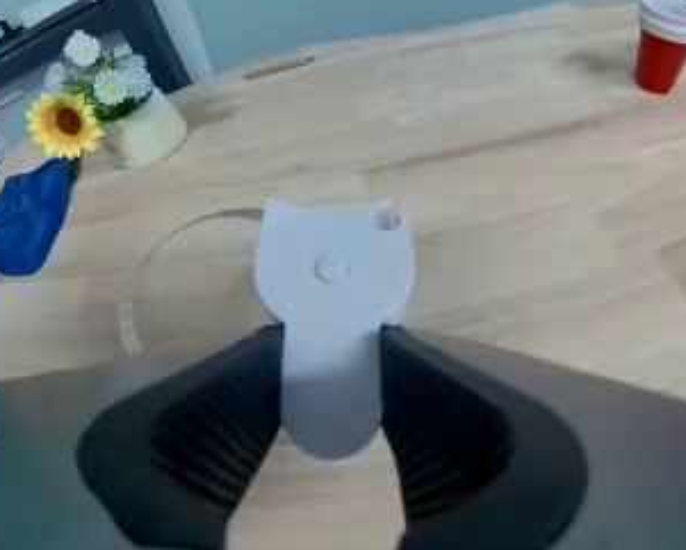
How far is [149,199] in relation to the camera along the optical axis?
0.36m

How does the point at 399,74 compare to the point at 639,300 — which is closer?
the point at 639,300

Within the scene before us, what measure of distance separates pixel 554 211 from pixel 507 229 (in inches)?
1.77

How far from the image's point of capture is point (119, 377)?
0.238 ft

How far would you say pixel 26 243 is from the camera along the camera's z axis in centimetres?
35.9

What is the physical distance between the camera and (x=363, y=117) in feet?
1.18

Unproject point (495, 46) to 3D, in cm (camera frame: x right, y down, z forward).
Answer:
(22.1, -30.1, 38.1)

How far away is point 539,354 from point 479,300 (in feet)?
0.17

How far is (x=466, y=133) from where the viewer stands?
31.3cm

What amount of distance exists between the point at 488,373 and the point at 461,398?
10 millimetres

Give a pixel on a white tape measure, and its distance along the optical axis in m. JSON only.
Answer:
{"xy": [333, 281], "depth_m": 0.123}

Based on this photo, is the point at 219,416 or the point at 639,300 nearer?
the point at 219,416

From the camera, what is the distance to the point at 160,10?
2.035ft

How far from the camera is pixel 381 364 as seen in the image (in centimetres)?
12.4

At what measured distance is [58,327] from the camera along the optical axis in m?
0.30

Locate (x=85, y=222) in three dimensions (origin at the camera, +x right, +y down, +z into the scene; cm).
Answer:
(-32.3, -4.6, 37.1)

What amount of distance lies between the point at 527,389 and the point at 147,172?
0.46 metres
